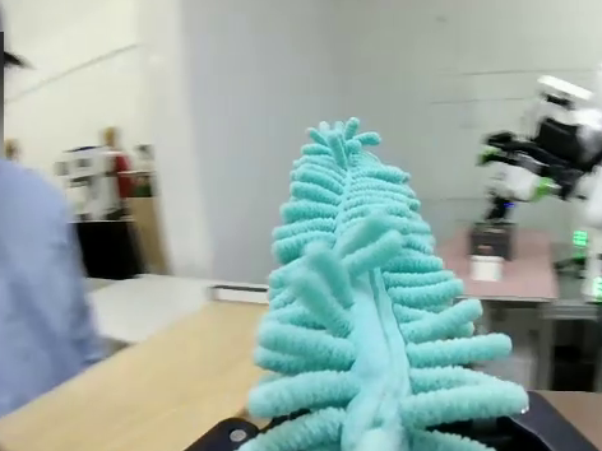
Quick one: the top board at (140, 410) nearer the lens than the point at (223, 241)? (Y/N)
Y

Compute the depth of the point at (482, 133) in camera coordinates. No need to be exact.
299 centimetres

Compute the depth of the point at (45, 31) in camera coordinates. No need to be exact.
372 centimetres

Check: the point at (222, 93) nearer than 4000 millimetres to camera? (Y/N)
Y

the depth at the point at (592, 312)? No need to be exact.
148 centimetres

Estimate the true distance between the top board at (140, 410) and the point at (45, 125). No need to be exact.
449 centimetres

